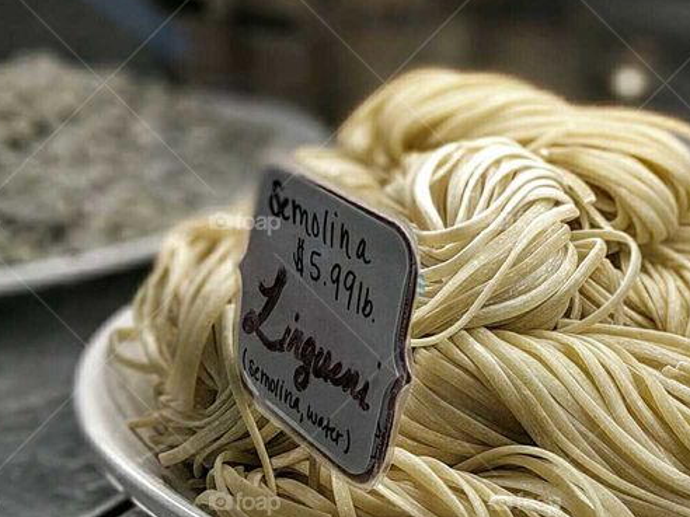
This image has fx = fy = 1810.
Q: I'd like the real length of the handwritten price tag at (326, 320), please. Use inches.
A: Somewhere around 4.0 in.
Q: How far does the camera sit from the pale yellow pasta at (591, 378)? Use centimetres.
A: I'd say 66.6 cm.
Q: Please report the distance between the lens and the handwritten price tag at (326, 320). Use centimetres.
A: It's roughly 61.1 cm from the lens.
